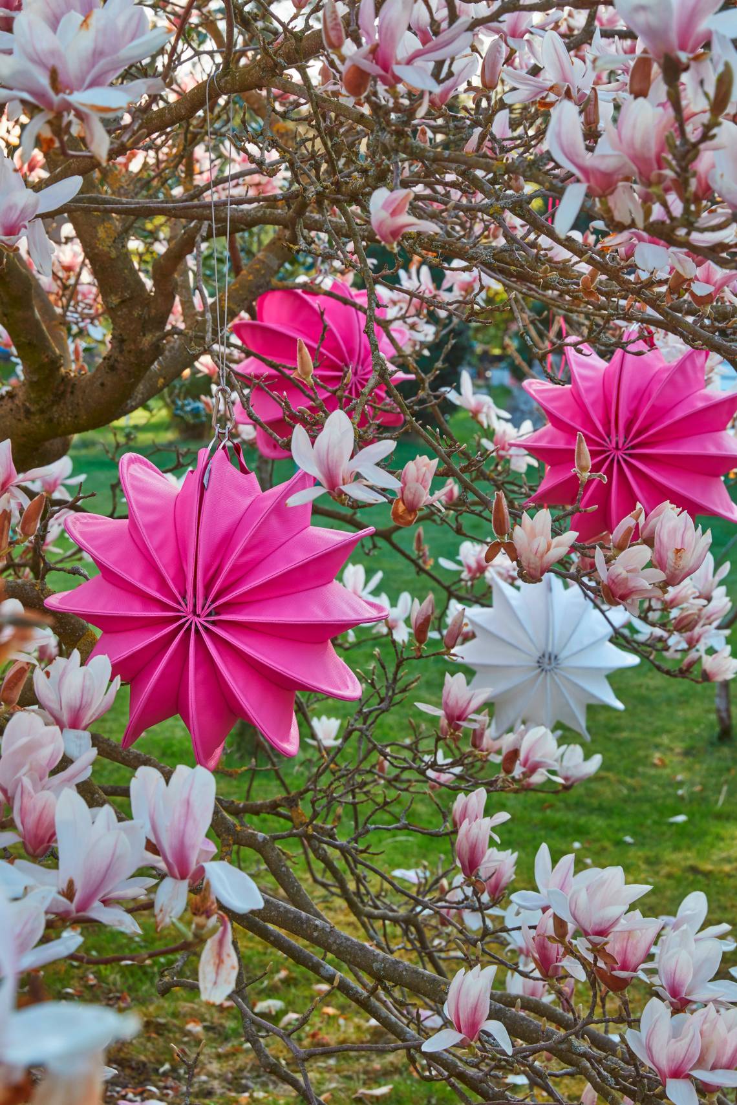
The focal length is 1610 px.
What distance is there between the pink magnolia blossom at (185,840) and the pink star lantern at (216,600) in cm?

approx. 25.4cm

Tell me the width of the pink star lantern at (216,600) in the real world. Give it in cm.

approx. 23.4cm

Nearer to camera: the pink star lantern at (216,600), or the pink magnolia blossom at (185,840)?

the pink magnolia blossom

